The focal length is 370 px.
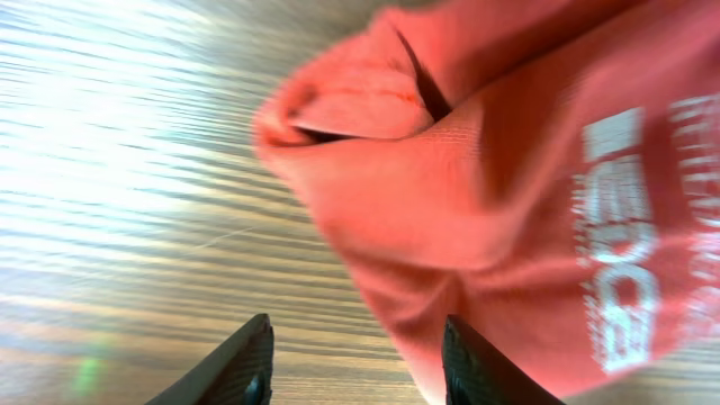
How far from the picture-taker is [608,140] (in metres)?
0.117

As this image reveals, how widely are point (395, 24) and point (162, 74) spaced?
0.063 m

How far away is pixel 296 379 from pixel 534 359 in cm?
13.1

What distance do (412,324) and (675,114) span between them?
121mm

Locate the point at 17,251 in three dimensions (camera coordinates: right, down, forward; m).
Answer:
(-0.128, 0.018, 0.135)

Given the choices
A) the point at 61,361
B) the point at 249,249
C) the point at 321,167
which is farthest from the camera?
the point at 61,361

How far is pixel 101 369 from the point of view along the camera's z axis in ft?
0.633

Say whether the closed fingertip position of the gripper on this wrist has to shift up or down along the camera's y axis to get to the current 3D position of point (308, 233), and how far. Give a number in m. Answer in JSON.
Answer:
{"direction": "up", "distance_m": 0.023}

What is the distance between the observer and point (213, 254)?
143 millimetres

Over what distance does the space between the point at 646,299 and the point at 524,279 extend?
6.2cm

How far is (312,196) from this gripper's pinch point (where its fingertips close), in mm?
49

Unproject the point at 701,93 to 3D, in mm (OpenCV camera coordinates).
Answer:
(102, -33, 108)

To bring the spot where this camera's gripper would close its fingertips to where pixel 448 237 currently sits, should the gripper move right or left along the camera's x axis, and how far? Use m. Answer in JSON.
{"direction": "right", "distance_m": 0.033}

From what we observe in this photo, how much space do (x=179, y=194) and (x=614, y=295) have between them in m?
0.181

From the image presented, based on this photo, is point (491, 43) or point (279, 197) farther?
point (279, 197)

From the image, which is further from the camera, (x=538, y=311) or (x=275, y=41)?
(x=538, y=311)

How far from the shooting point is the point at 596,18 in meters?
0.095

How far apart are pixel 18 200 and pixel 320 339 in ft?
0.440

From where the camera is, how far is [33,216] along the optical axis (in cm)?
12.5

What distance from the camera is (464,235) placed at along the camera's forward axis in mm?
134

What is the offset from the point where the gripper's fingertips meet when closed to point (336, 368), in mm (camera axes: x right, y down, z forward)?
(-13, 60, 112)

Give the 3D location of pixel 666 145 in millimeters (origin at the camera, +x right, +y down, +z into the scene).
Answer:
(101, -19, 119)

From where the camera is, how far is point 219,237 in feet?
0.451

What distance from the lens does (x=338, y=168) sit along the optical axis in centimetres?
11.8

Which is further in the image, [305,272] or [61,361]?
[61,361]

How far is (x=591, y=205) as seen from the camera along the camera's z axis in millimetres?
131

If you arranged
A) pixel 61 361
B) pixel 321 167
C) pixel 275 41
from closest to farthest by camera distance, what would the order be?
pixel 275 41
pixel 321 167
pixel 61 361
